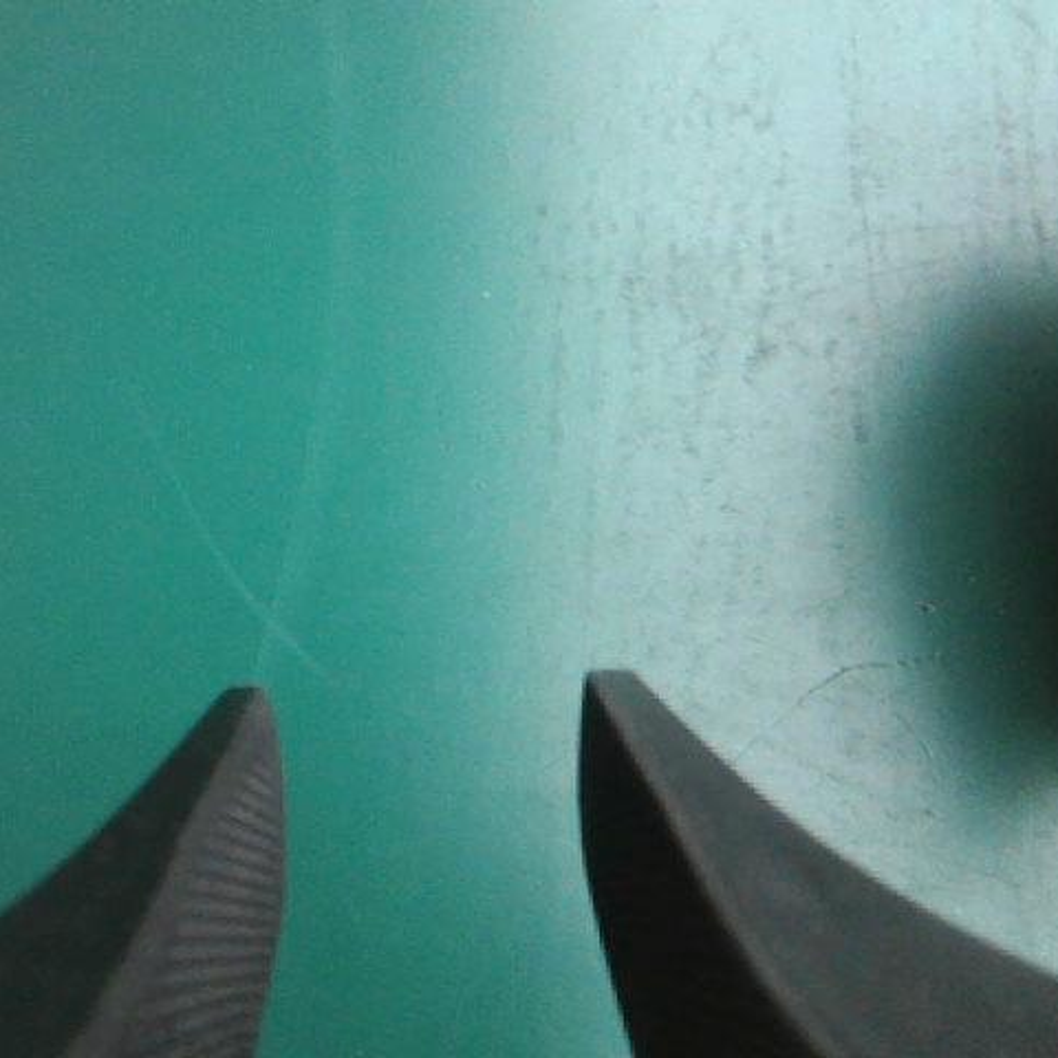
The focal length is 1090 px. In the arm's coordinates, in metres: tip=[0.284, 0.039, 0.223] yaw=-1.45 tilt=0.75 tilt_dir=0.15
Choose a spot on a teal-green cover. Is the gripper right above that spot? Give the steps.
Teal-green cover: pixel (49, 329)
Where the gripper would land: (443, 847)
Gap right in the picture ≈ -0.116 m
Gap up in the picture ≈ 0.154 m
Picture right, in the arm's axes = (cos(yaw), sin(yaw)) = (cos(-1.45), sin(-1.45)) = (0.121, -0.993)
Picture up, in the arm's axes = (-sin(yaw), cos(yaw)) = (0.993, 0.121)
Move = gap right * picture right + gap up * picture up = -0.116 * (0.121, -0.993) + 0.154 * (0.993, 0.121) = (0.139, 0.134) m
Goal = tip + move = (0.284, 0.039) + (0.139, 0.134) = (0.423, 0.173) m
Distance to move = sqrt(0.139^2 + 0.134^2) = 0.193 m
Lined up (within 0.02 m)? 0.193 >= 0.02, so no
